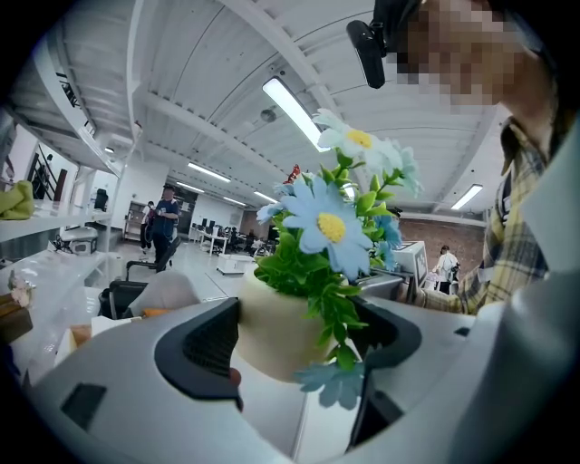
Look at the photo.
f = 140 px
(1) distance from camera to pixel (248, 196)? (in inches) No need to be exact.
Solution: Approximately 197 inches.
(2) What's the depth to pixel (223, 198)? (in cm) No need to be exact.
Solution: Approximately 504 centimeters.
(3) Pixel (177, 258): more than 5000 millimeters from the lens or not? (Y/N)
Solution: N.
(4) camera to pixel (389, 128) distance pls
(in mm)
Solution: Approximately 1567 millimeters.
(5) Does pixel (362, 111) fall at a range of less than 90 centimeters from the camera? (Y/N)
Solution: N.
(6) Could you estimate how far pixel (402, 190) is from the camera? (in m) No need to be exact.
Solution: Approximately 2.94 meters.
